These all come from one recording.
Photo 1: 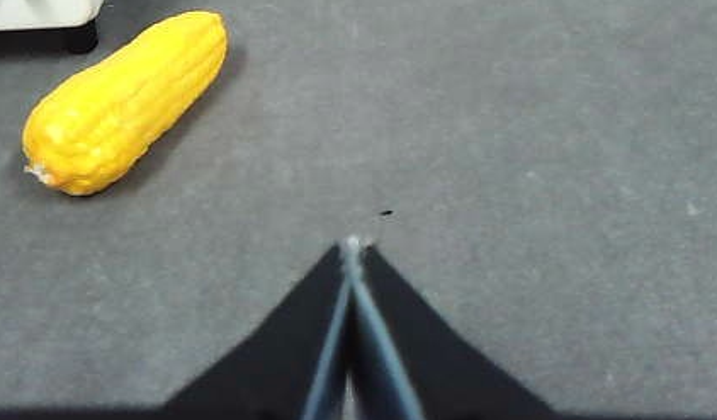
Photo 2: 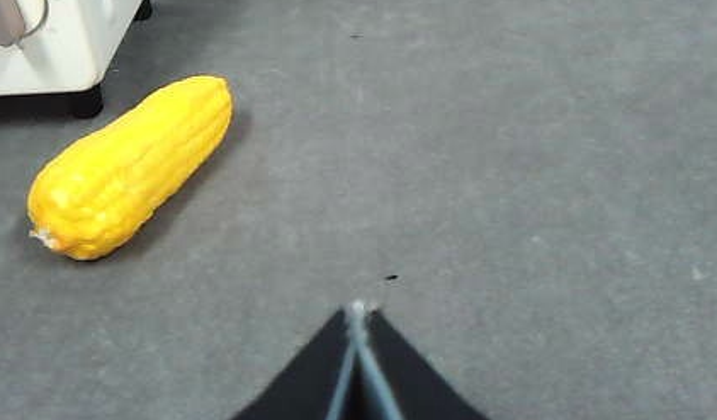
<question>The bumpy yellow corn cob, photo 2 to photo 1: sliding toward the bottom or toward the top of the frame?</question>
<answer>toward the top</answer>
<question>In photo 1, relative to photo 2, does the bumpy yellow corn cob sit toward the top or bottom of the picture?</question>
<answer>top</answer>
